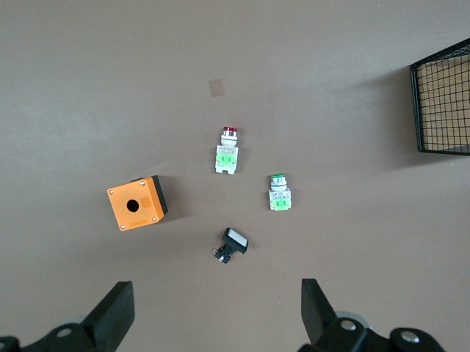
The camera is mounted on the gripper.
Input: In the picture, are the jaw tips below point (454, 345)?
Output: No.
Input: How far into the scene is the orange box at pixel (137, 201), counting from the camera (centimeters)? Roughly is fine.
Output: Approximately 48 cm.
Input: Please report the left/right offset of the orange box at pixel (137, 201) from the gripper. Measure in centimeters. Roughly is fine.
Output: Left 16 cm.
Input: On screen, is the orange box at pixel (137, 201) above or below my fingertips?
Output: Above.
